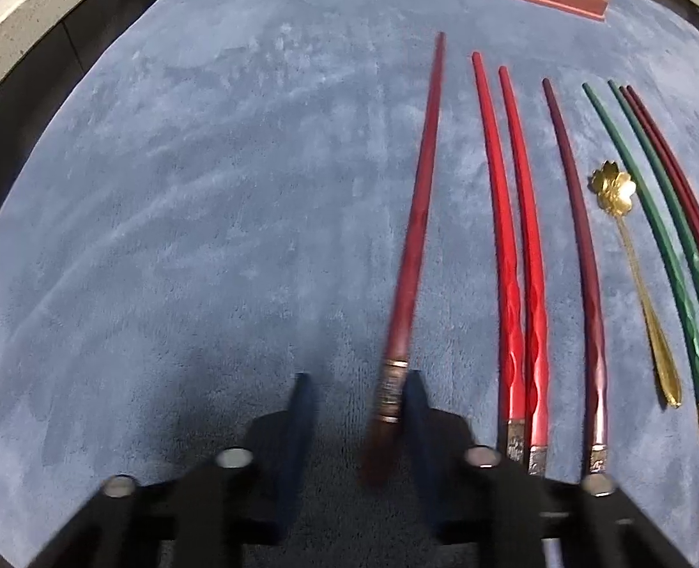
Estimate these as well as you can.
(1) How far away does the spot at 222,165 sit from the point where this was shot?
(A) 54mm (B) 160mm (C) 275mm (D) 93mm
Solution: B
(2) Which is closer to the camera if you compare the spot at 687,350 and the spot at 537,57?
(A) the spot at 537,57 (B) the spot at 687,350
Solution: B
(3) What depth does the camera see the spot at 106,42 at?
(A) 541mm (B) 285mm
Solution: B
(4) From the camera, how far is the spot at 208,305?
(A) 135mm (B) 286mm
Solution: A
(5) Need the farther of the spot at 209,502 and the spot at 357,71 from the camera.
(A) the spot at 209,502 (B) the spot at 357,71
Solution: B
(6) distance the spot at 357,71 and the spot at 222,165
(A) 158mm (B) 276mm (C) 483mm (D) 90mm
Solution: D
